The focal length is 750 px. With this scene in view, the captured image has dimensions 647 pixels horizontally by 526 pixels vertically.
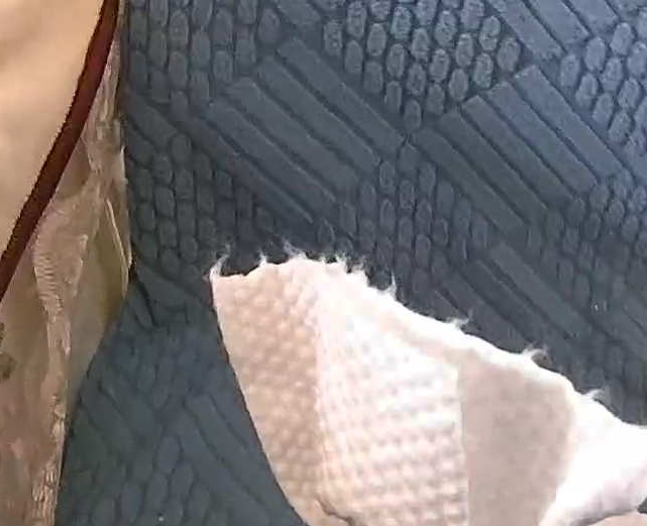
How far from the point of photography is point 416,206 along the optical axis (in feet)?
0.944

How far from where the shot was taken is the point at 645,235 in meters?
0.281

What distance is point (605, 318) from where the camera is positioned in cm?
30.1

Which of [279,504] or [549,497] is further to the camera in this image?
[279,504]

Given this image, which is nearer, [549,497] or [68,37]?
[549,497]

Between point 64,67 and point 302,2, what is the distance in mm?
82

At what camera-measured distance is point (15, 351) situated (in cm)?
22.9

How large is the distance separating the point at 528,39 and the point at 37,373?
0.656ft

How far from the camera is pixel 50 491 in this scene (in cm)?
25.4

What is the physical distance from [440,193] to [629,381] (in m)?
0.116

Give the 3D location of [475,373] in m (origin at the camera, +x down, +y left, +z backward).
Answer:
(0.016, -0.022, -0.107)

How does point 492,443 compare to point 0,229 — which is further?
point 0,229

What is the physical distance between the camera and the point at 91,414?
287 millimetres

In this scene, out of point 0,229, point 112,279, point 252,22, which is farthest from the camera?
point 112,279

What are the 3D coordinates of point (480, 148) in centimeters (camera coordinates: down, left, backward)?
(-4.2, -5.6, -27.2)

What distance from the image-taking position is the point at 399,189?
285mm

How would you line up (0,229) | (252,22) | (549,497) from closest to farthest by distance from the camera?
1. (549,497)
2. (0,229)
3. (252,22)

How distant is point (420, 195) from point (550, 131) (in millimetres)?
54

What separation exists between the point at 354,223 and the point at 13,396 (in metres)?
0.141

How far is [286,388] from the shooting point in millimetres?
126

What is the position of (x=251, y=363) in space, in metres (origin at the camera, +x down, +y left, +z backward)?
(0.017, 0.012, -0.129)

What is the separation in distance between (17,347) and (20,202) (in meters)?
0.046

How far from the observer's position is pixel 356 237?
0.297 metres
